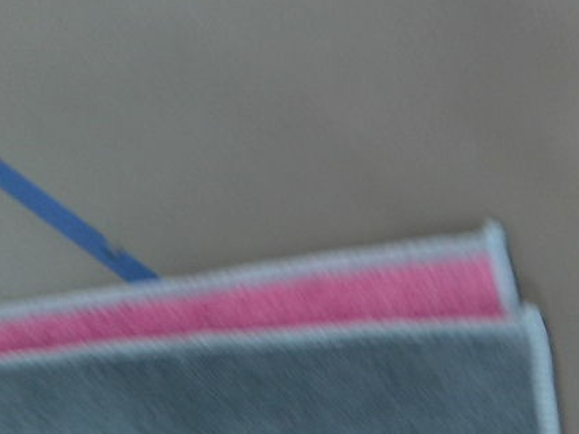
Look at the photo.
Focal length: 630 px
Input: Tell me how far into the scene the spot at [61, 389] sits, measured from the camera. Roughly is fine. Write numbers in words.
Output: twenty-six centimetres
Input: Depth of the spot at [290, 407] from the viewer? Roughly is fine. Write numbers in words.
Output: twenty-three centimetres
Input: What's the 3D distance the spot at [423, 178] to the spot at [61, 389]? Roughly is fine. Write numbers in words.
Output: seventeen centimetres
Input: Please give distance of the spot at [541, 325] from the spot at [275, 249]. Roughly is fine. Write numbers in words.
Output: nine centimetres
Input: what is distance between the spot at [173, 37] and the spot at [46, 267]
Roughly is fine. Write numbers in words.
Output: ten centimetres
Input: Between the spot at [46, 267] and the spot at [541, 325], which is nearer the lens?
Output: the spot at [541, 325]
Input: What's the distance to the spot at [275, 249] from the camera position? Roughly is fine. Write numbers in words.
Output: twenty-two centimetres
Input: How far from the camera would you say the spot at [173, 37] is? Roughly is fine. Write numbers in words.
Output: twenty-two centimetres
